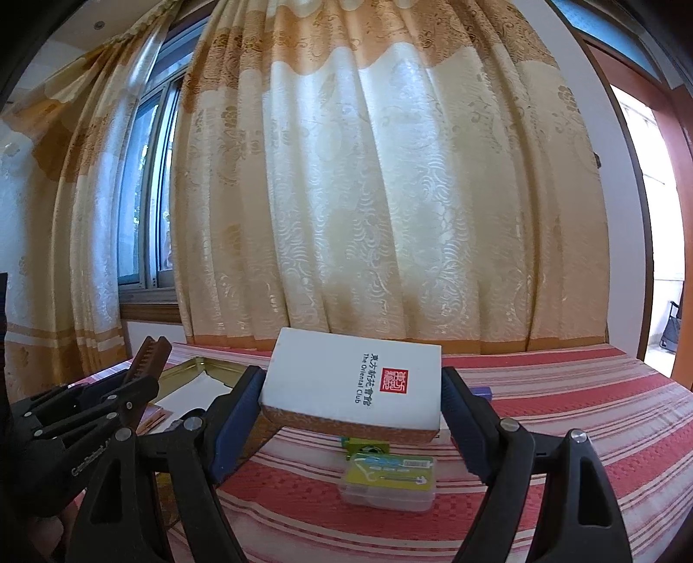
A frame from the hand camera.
Question: Tell me the distance between the camera and the spot at (249, 509). (Unit: cm)
Answer: ~16.1 cm

Question: What distance is the spot at (296, 168) from the camera at, in cm?
Answer: ~50.4 cm

Question: Estimate, in the real 3D scene, the distance from the spot at (296, 168) to the spot at (255, 194). (Unit: cm)
Answer: ~10.4 cm

